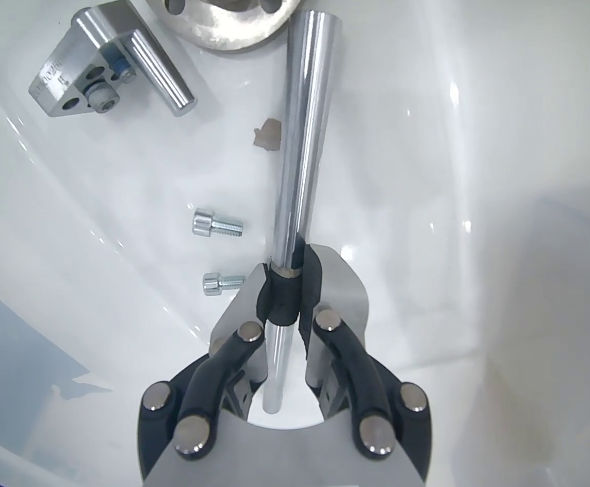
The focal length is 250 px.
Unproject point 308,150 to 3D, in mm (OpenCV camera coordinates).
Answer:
(5, -34, 91)

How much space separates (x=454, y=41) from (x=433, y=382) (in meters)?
0.208

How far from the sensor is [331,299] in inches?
3.64

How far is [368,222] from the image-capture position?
0.387 ft

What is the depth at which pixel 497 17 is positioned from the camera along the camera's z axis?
7.3cm

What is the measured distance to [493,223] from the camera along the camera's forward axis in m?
0.111

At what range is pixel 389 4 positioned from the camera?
0.248 feet

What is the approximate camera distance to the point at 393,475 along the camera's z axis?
49 mm

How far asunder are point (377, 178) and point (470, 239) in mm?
58

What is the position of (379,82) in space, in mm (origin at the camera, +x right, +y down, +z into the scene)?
(31, -58, 88)

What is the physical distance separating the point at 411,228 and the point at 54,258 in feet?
0.682

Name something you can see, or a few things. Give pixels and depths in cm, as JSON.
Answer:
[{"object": "polished steel rod", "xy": [305, 132], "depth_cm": 8.6}, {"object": "round flange", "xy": [231, 17], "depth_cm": 7.7}, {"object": "pin", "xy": [163, 75], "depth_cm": 7.9}]

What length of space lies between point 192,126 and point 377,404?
117mm

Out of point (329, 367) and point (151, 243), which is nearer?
point (329, 367)

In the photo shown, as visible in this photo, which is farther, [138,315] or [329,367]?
[138,315]

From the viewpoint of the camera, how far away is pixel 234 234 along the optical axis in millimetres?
127

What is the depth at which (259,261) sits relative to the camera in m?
0.137

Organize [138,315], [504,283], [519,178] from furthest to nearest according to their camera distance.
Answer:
1. [138,315]
2. [504,283]
3. [519,178]
